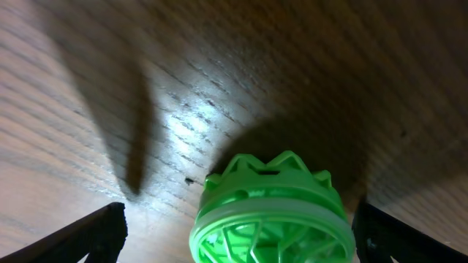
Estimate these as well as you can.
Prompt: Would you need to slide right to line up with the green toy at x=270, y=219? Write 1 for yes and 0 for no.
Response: 1

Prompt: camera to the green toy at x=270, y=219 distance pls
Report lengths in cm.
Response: 6.1 cm

